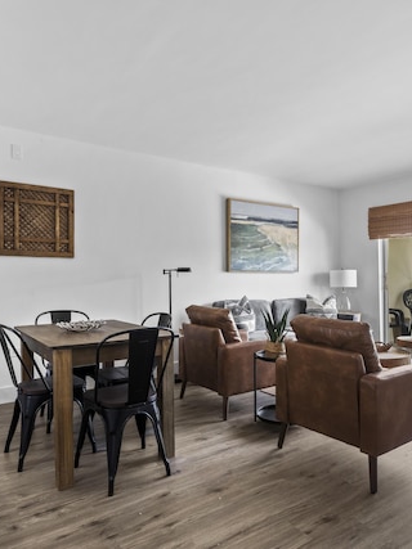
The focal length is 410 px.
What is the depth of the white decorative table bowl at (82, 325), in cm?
305.1
